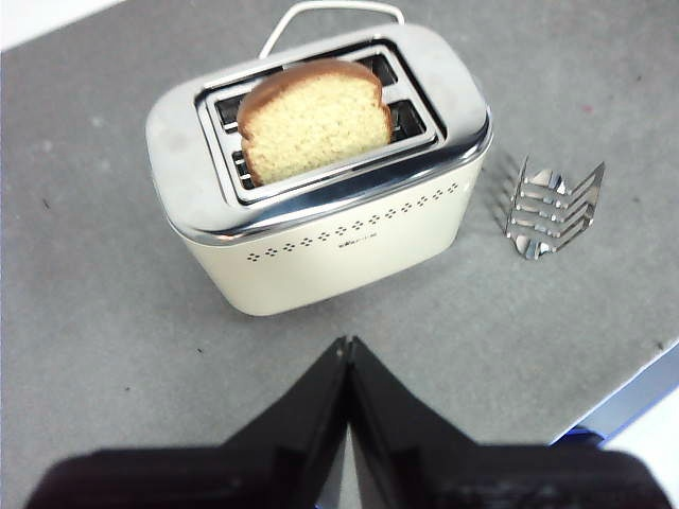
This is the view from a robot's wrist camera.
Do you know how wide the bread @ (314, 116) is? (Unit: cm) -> 6.7 centimeters
